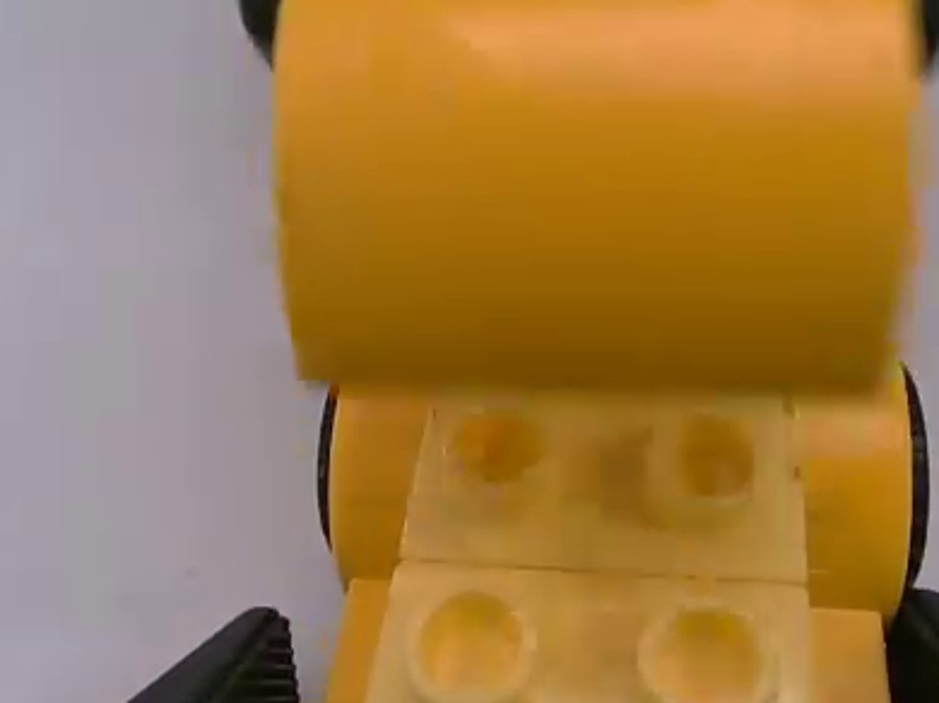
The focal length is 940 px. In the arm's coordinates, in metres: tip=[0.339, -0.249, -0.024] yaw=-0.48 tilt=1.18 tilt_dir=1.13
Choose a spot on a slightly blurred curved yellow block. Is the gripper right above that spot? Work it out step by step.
Slightly blurred curved yellow block: pixel (598, 186)
Where the gripper would land: (586, 653)
Error right in the picture ≈ 0.008 m
Error up in the picture ≈ -0.002 m
Picture right, in the arm's axes = (cos(yaw), sin(yaw)) = (cos(-0.48), sin(-0.48)) = (0.887, -0.462)
Picture up, in the arm's axes = (-sin(yaw), cos(yaw)) = (0.462, 0.887)
Move = error right × picture right + error up × picture up = 0.008 × (0.887, -0.462) + (-0.002) × (0.462, 0.887) = (0.006, -0.005) m
Target = tip + move = (0.339, -0.249) + (0.006, -0.005) = (0.345, -0.254) m
Distance to move = √(0.006² + (-0.005)²) = 0.008 m
Lined up (within 0.02 m)? 0.008 < 0.02, so yes
